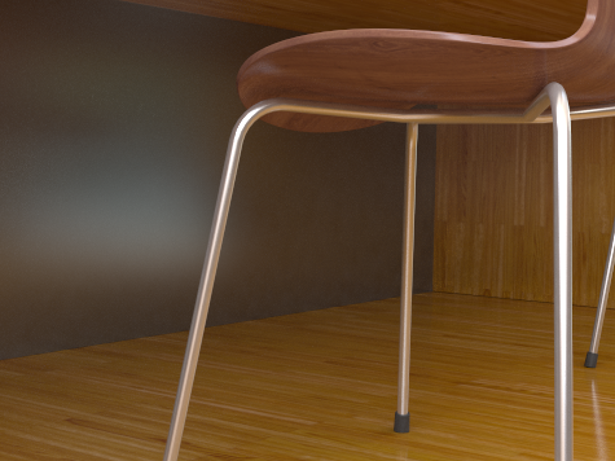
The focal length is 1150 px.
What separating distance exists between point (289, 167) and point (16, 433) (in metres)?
1.10

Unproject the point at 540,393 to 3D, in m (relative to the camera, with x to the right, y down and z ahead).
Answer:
(0.31, 0.22, 1.57)

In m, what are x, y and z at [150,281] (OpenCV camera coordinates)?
(-0.27, 0.09, 1.94)

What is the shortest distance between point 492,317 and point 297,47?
1.49m

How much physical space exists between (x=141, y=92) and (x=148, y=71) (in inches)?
1.5

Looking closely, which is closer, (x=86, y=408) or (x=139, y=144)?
(x=86, y=408)

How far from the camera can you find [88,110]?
1.79 metres

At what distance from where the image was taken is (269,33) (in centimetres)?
217

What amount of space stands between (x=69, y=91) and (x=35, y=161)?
5.0 inches

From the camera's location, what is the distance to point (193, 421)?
133 cm

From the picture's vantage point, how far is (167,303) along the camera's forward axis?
1973 millimetres

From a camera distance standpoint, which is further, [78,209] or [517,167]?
[517,167]

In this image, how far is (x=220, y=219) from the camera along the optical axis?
3.22 feet

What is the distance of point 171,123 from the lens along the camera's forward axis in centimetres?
196

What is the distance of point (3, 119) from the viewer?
5.42 ft

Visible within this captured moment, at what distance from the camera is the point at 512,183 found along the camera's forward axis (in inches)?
103

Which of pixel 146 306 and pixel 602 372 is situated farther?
pixel 146 306

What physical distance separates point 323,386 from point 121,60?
0.65 metres

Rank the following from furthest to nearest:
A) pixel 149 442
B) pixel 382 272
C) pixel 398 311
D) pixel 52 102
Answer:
pixel 382 272
pixel 398 311
pixel 52 102
pixel 149 442

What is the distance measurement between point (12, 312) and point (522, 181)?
1320 millimetres

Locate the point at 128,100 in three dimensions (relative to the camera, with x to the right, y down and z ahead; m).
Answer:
(-0.29, -0.21, 1.87)

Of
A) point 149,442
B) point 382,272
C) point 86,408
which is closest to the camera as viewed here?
point 149,442

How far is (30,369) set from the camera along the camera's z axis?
1.61 meters
